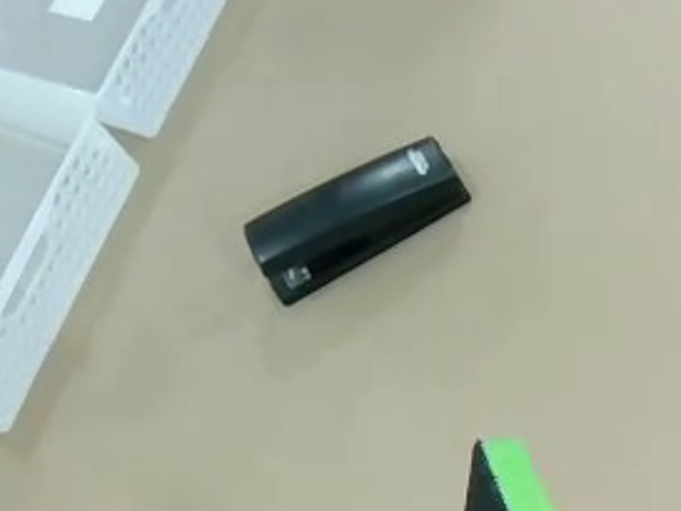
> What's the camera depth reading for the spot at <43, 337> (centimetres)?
Around 53.8 centimeters
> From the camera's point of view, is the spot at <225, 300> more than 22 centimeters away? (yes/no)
Yes
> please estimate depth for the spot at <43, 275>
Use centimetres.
Around 51.9 centimeters
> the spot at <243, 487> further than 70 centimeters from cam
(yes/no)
No
